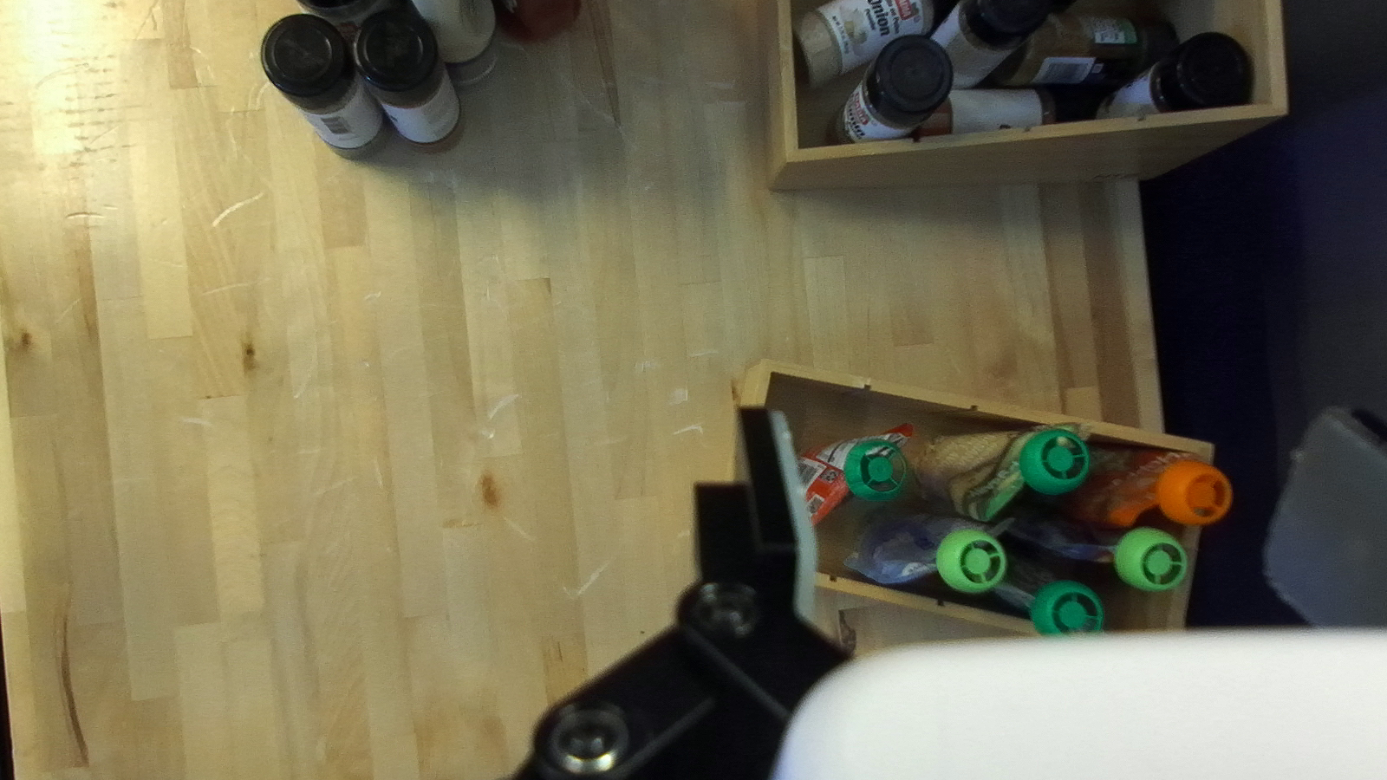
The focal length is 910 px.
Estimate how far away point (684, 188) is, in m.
0.604
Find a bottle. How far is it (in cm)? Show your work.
Location: (303, 55)
Opposite edges: (300, 109), (352, 62)
Size in pixels = √((352 − 300)² + (109 − 62)²) = 70 px
True size ≈ 3.8 cm
Distance from the camera = focal length × true size / size in pixels = 910 × 3.8 / 70 = 49.4 cm
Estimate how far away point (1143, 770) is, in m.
0.074
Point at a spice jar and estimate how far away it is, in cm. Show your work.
Location: (396, 52)
Opposite edges: (375, 95), (445, 69)
Size in pixels = √((445 − 375)² + (95 − 69)²) = 75 px
True size ≈ 4.0 cm
Distance from the camera = focal length × true size / size in pixels = 910 × 4.0 / 75 = 48.5 cm
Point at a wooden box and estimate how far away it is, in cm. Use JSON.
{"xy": [1061, 143], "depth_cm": 53.5}
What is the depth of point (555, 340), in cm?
59.5
